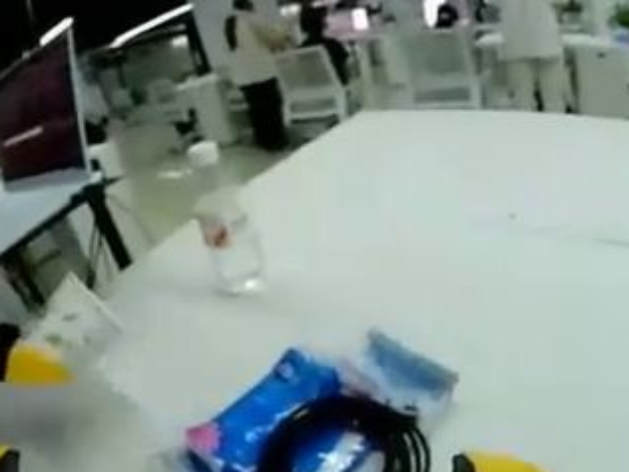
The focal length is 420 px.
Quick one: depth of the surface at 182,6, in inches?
About 171.5 in.
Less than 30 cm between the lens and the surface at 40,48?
No
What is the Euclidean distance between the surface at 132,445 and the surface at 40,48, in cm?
Around 61.3 cm, point to point.
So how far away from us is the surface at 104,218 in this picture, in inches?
It's about 29.0 in away.
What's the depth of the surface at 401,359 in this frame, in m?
Roughly 0.322 m.
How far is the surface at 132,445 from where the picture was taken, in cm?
It's 30.6 cm away.
